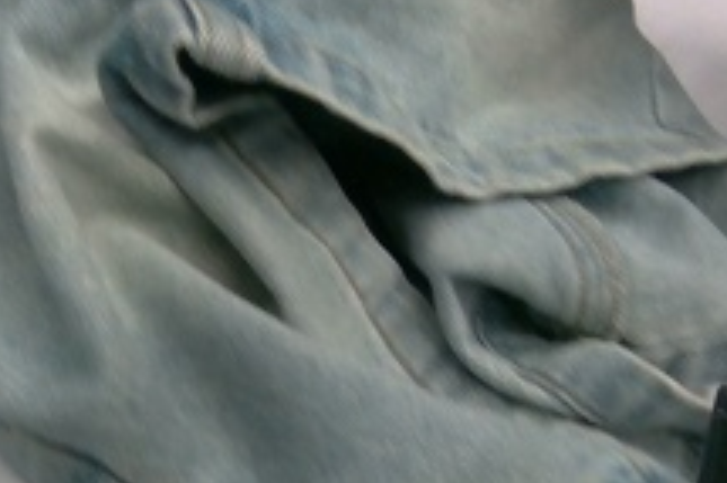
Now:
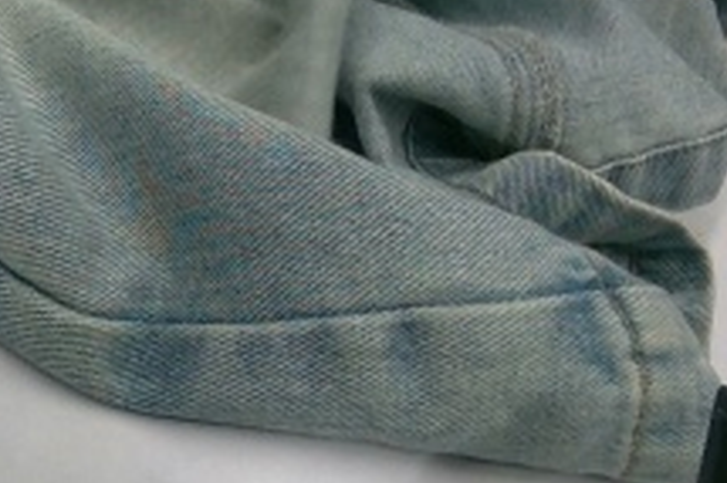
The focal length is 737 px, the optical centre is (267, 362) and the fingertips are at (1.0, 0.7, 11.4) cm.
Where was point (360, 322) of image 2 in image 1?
out of view
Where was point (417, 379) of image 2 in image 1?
out of view
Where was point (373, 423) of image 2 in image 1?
out of view
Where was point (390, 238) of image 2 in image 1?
[454, 456]
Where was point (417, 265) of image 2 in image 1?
[480, 480]
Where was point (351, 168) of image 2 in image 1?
[416, 397]
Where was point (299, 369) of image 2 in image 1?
out of view
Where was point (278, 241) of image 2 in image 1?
[353, 458]
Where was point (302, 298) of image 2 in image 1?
out of view
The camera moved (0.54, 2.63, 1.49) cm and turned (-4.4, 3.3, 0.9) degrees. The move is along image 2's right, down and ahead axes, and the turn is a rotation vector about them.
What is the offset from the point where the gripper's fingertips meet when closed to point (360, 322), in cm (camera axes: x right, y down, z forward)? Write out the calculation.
In image 1: out of view, so can't triangulate
Depth: about 13.2 cm
Right of the camera = (x - centre x) * depth / focal length = (360 - 267) * 13.2 / 737 = 1.7 cm
Down from the camera = (y - centre y) * depth / focal length = (322 - 362) * 13.2 / 737 = -0.7 cm
From the fingertips = (right, down, depth) - fingertips = (1.7, -0.7, 13.2) - (1.0, 0.7, 11.4) = (0.7, -1.4, 1.8) cm
If I closed now, would that point be between the fingertips? no
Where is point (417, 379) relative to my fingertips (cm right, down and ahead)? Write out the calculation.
In image 1: out of view, so can't triangulate
Depth: about 13.4 cm
Right of the camera = (x - centre x) * depth / focal length = (417 - 267) * 13.4 / 737 = 2.7 cm
Down from the camera = (y - centre y) * depth / focal length = (379 - 362) * 13.4 / 737 = 0.3 cm
From the fingertips = (right, down, depth) - fingertips = (2.7, 0.3, 13.4) - (1.0, 0.7, 11.4) = (1.7, -0.4, 2.0) cm
If I closed now, would that point be between the fingertips? no
